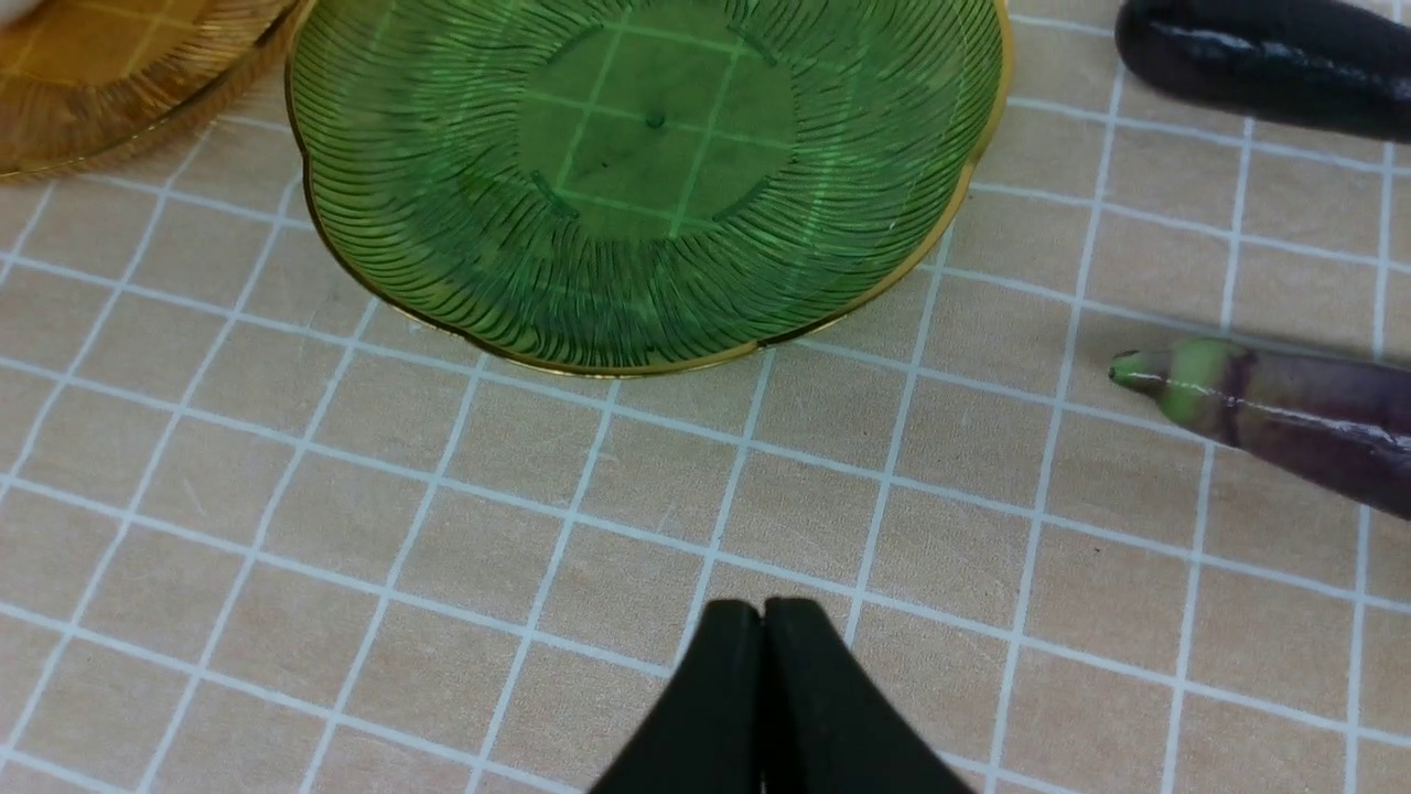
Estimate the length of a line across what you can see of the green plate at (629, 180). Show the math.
True span ~ 22.3 cm
Edges: (305, 188), (965, 188)
Span in pixels = 965 - 305 = 660 px
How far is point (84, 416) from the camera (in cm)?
35.4
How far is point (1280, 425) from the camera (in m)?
0.30
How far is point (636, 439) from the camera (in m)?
0.34
